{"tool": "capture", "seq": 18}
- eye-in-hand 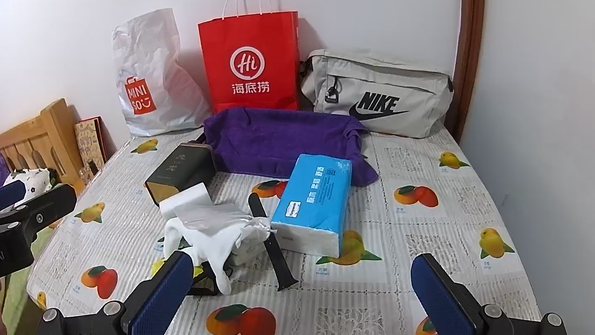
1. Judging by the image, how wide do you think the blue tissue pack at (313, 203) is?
8.9 cm
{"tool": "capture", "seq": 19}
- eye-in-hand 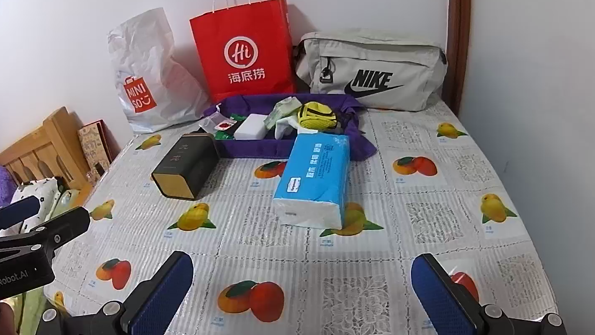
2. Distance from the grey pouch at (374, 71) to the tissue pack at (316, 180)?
34.9 cm
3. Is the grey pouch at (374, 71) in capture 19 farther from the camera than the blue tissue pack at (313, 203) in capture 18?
yes
